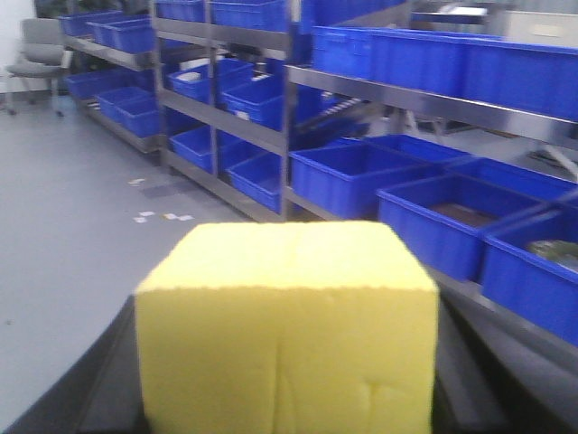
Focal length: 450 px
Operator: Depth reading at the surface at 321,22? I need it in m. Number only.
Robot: 1.87
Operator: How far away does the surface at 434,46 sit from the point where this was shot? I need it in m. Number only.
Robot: 1.35
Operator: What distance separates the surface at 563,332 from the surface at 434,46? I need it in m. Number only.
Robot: 0.85
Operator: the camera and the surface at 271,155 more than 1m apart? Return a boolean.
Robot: true
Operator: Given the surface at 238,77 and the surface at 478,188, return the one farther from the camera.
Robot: surface at 238,77
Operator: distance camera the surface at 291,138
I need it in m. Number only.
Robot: 1.89
